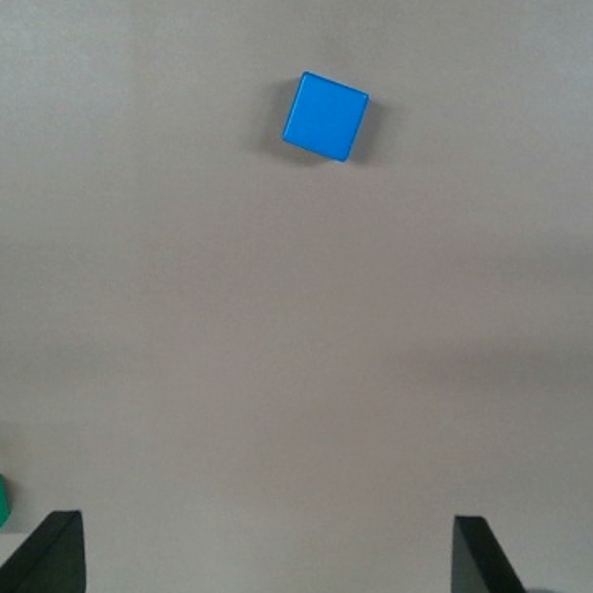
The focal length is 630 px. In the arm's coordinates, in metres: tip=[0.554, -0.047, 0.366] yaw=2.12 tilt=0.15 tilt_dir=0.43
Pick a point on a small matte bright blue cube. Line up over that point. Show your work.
Small matte bright blue cube: at (328, 109)
Where the gripper would land: (306, 258)
Error right in the image ≈ 0.019 m
Error up in the image ≈ 0.117 m
Image right, in the arm's axes = (cos(yaw), sin(yaw)) = (cos(2.12), sin(2.12)) = (-0.522, 0.853)
Image up, in the arm's axes = (-sin(yaw), cos(yaw)) = (-0.853, -0.522)
Move = error right × image right + error up × image up = 0.019 × (-0.522, 0.853) + 0.117 × (-0.853, -0.522) = (-0.110, -0.045) m
Target = tip + move = (0.554, -0.047) + (-0.110, -0.045) = (0.444, -0.092) m
Distance to move = √((-0.110)² + (-0.045)²) = 0.119 m
Lined up before the move (within 0.02 m)? 0.119 ≥ 0.02, so no
